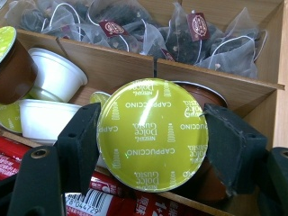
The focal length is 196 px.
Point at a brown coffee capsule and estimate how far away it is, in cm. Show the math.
Location: (152, 135)
Endpoints: (153, 78), (153, 191)
Size in the image = 191 - 78 = 113 px
Real size ~ 4.6 cm
Depth = focal length * real size / size in the image = 196 * 4.6 / 113 = 8.0 cm
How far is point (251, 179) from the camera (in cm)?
7.1
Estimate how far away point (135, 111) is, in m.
0.081
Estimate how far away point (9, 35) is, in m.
0.118
